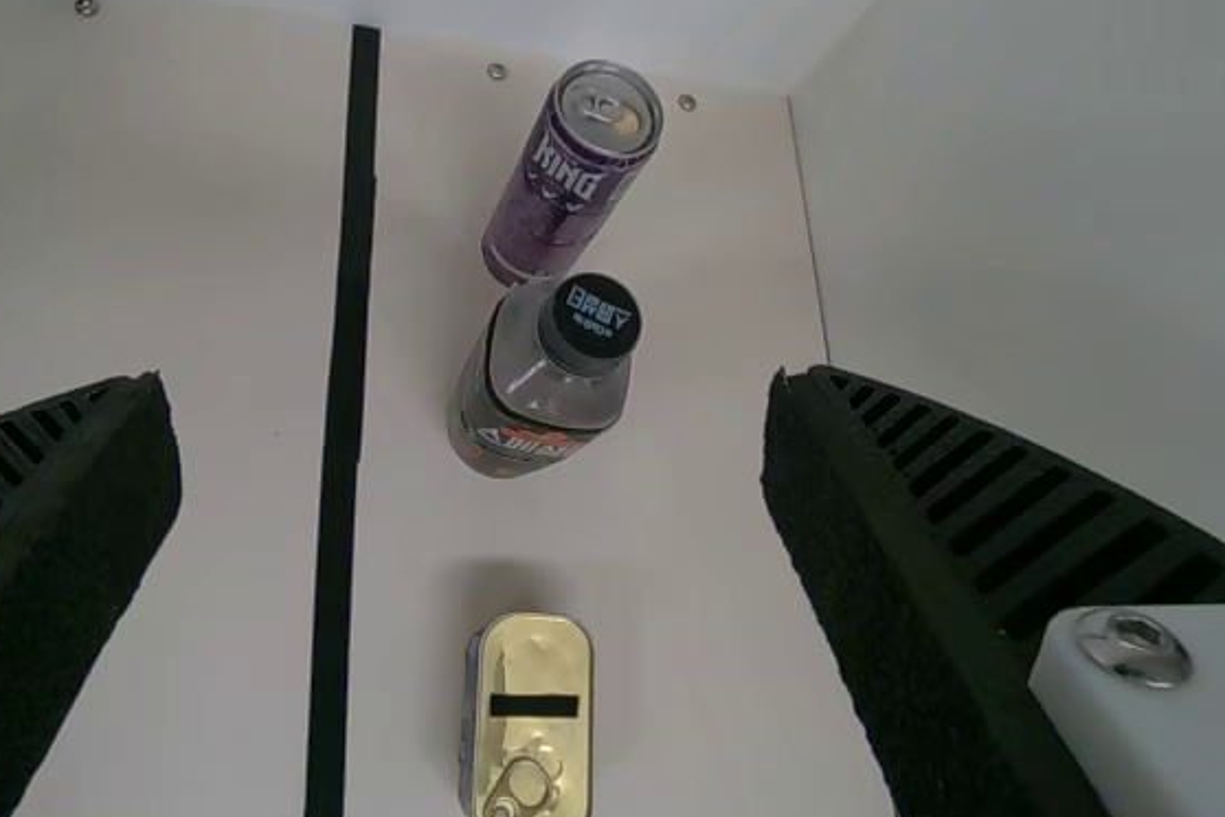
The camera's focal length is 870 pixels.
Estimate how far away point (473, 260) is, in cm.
52.8
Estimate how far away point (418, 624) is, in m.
0.443
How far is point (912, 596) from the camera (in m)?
0.070
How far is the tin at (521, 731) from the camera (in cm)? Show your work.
Physical size: about 6.0 cm
Endpoints: (462, 731), (589, 731)
Apparent size = 589 - 462 = 127 px
Distance = focal length * physical size / apparent size = 870 * 6.0 / 127 = 41.1 cm
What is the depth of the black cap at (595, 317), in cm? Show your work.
Physical size: about 4.1 cm
Endpoints: (554, 359), (624, 289)
Apparent size = sqrt((624 - 554)^2 + (359 - 289)^2) = 99 px
Distance = focal length * physical size / apparent size = 870 * 4.1 / 99 = 36.0 cm
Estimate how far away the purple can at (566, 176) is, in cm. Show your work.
Physical size: about 5.1 cm
Endpoints: (523, 155), (616, 201)
Apparent size = sqrt((616 - 523)^2 + (201 - 155)^2) = 104 px
Distance = focal length * physical size / apparent size = 870 * 5.1 / 104 = 42.7 cm
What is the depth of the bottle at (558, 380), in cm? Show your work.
Physical size: about 7.0 cm
Endpoints: (475, 349), (621, 404)
Apparent size = sqrt((621 - 475)^2 + (404 - 349)^2) = 156 px
Distance = focal length * physical size / apparent size = 870 * 7.0 / 156 = 39.0 cm
